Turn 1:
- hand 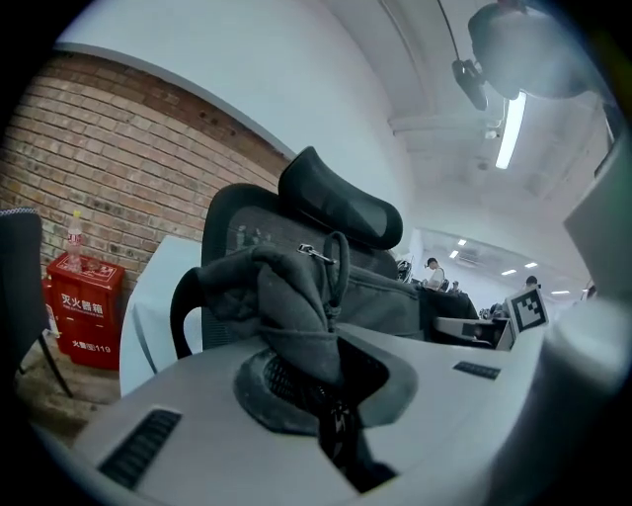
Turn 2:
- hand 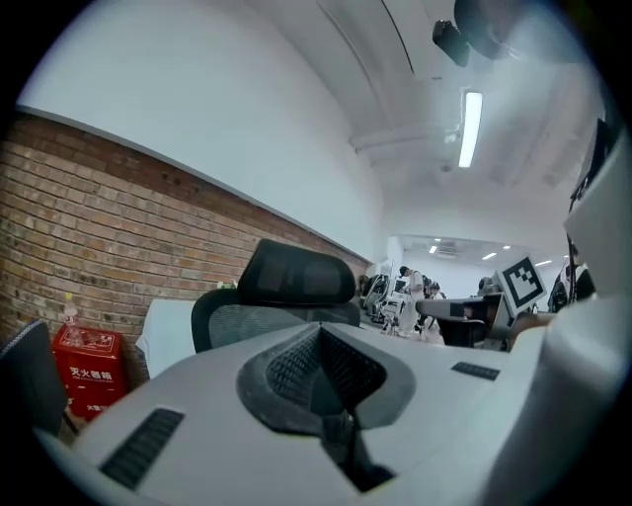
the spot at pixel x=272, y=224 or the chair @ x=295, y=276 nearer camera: the chair @ x=295, y=276
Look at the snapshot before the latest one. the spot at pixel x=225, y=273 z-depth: 0.097 meters
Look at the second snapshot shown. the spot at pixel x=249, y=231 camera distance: 0.939 meters
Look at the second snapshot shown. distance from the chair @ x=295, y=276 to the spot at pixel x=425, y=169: 2.987 meters
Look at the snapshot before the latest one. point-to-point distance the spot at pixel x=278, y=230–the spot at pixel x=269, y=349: 0.216 meters
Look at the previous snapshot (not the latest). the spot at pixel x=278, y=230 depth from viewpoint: 0.261 meters
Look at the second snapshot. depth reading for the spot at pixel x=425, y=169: 2.055 meters
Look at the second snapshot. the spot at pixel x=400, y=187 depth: 2.732 meters
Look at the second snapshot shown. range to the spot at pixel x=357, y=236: 2.003 meters
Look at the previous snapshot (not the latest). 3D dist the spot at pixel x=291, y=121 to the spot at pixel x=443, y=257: 7.021 meters
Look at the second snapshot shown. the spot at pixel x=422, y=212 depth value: 2.541 meters
